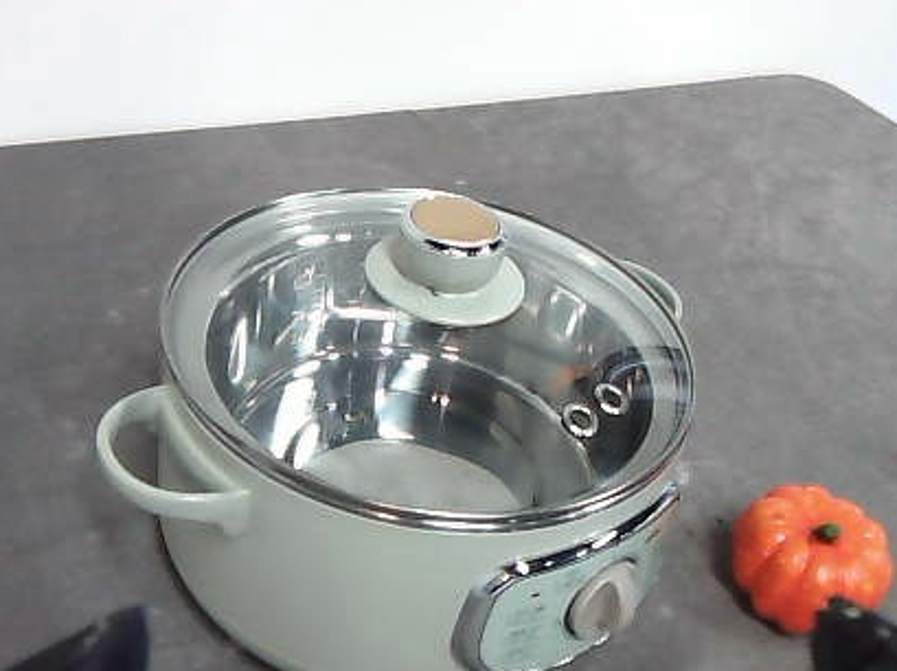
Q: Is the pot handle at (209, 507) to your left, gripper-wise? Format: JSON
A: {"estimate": true}
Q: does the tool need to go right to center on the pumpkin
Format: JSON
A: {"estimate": true}
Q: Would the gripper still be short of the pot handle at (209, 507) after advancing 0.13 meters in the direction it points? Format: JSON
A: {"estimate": true}
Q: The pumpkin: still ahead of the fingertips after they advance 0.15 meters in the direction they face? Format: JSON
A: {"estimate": true}
